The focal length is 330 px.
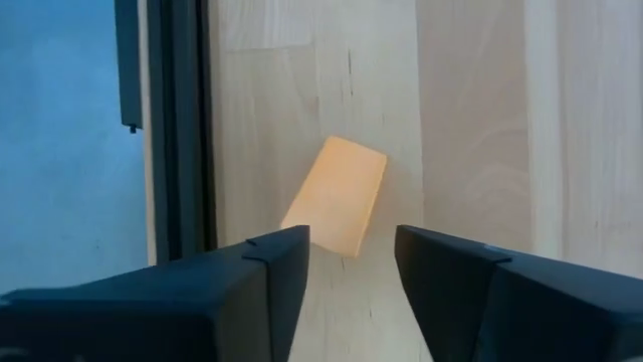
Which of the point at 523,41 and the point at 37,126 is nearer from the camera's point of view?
the point at 523,41

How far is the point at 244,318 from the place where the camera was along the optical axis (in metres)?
0.048

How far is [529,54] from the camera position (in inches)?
5.65

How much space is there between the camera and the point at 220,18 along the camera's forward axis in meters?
0.162

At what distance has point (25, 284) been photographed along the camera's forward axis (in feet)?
3.491

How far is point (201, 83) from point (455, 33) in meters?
0.122

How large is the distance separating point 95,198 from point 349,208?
117.5 centimetres

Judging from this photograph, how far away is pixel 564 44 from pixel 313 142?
119mm

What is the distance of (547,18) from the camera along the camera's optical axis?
0.469 ft

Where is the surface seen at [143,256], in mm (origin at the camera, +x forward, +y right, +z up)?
(1019, -571, -227)

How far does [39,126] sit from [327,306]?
1.358m

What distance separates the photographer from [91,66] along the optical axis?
1.067 meters

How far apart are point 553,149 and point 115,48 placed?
1.284 metres

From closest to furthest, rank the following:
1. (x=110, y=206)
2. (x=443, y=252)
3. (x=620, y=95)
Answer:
(x=443, y=252)
(x=620, y=95)
(x=110, y=206)

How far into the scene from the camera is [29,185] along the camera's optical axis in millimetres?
1077

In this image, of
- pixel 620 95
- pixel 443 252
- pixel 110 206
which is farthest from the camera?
pixel 110 206

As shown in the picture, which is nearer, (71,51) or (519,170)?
(519,170)

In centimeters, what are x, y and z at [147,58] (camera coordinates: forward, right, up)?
(14.9, -8.2, 5.8)

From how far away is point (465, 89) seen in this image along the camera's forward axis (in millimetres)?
147

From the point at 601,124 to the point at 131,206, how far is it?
3.809 ft

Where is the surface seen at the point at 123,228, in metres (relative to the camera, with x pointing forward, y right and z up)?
(1.032, -0.644, -0.141)

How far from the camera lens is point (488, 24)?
14.6cm
